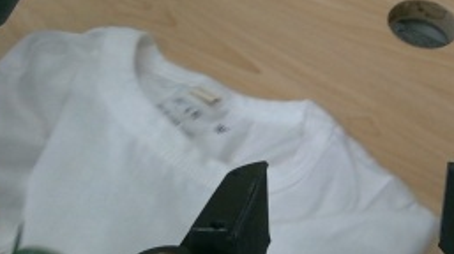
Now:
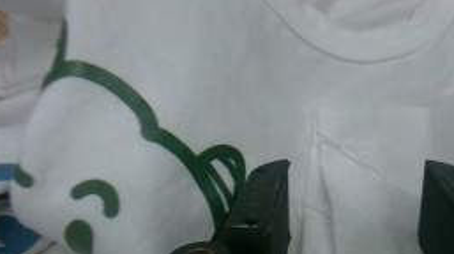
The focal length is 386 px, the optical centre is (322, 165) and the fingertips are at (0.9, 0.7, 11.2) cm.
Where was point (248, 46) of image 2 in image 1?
[156, 203]
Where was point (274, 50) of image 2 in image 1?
[180, 201]
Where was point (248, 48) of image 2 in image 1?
[156, 204]
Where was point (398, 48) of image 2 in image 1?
[283, 182]
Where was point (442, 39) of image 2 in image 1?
[313, 174]
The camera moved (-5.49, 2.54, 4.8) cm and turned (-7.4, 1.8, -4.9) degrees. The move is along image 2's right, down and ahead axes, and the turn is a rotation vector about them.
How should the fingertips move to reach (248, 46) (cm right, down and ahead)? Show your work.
Match in image 1: (156, 203)
Lens distortion: small
Without the rotation = (156, 203) rotated by (7.4, -1.8, 4.9) degrees = (141, 138)
Parallax in x = 141 - 248 = -107 px
Pixels from centre = 141 - 322 = -181 px
Depth = (focal length * move right - pixels from centre * move ahead) / parallax = (386 * (-5.49) - (-181) * 4.8) / (-107) = (-2119.14 - (-868.8)) / (-107) = -1250.34 / (-107) = 11.7 cm
Right of the camera = (x - centre x) * depth / focal length = (248 - 322) * 11.7 / 386 = -2.2 cm
Down from the camera = (y - centre y) * depth / focal length = (46 - 165) * 11.7 / 386 = -3.6 cm
From the fingertips = (right, down, depth) - fingertips = (-2.2, -3.6, 11.7) - (0.9, 0.7, 11.2) = (-3.1, -4.3, 0.5) cm
Between the fingers? no
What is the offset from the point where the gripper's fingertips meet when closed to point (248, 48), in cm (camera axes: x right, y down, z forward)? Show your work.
Match in image 1: (156, 204)
Lens distortion: small
Without the rotation = (156, 204) rotated by (7.4, -1.8, 4.9) degrees = (141, 139)
Parallax in x = 141 - 248 = -107 px
Pixels from centre = 141 - 322 = -181 px
Depth = (focal length * move right - pixels from centre * move ahead) / parallax = (386 * (-5.49) - (-181) * 4.8) / (-107) = (-2119.14 - (-868.8)) / (-107) = -1250.34 / (-107) = 11.7 cm
Right of the camera = (x - centre x) * depth / focal length = (248 - 322) * 11.7 / 386 = -2.2 cm
Down from the camera = (y - centre y) * depth / focal length = (48 - 165) * 11.7 / 386 = -3.5 cm
From the fingertips = (right, down, depth) - fingertips = (-2.2, -3.5, 11.7) - (0.9, 0.7, 11.2) = (-3.1, -4.2, 0.5) cm
Between the fingers? no
